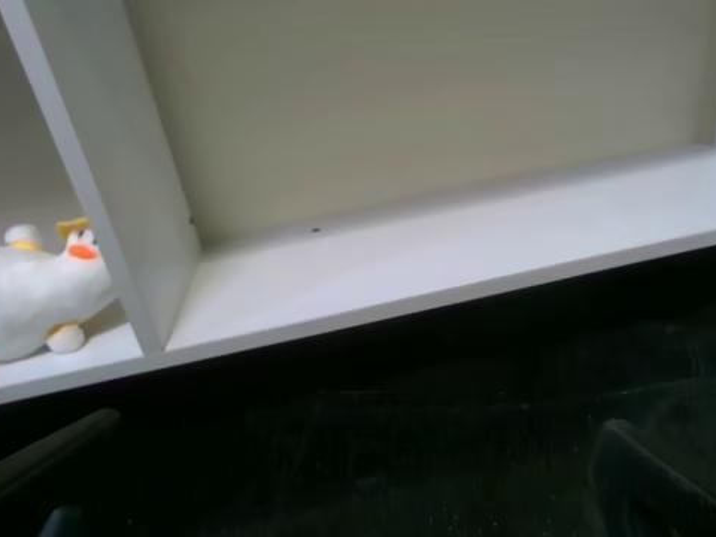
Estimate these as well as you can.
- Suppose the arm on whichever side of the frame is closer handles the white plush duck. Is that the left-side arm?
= yes
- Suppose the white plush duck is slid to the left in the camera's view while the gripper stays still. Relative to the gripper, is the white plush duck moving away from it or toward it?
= away from it
